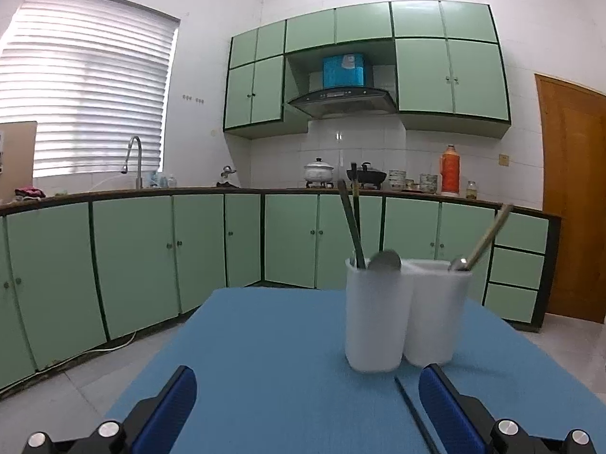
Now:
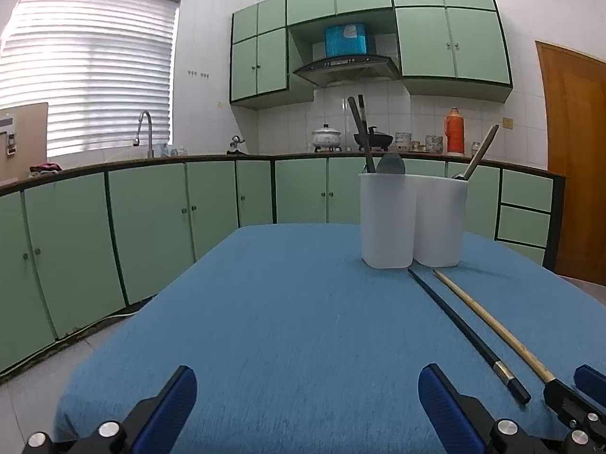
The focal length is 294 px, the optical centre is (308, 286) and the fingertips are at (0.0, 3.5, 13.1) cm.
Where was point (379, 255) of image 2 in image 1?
[365, 357]
